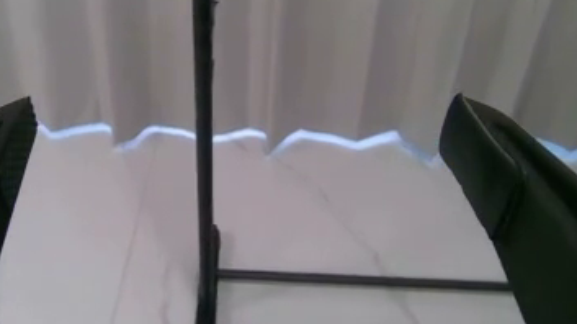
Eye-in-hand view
Looking at pixel (146,143) and pixel (226,300), what sits nearer the lens is pixel (226,300).
Along the camera's viewing axis, pixel (12,54) is 1.33 meters out.
The camera is separated from pixel (427,40) by 1.37 meters.
